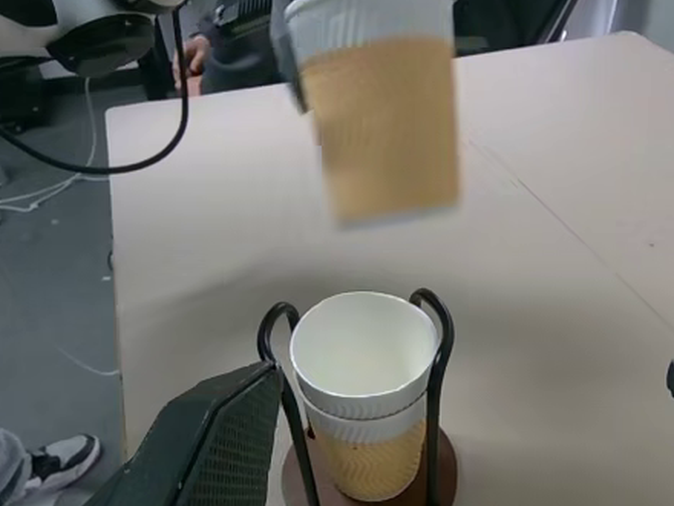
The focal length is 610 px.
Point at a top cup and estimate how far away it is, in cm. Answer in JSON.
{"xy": [363, 347], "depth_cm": 30.0}
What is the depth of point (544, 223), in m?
0.56
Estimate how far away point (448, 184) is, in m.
0.26
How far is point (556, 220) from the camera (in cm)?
56.8
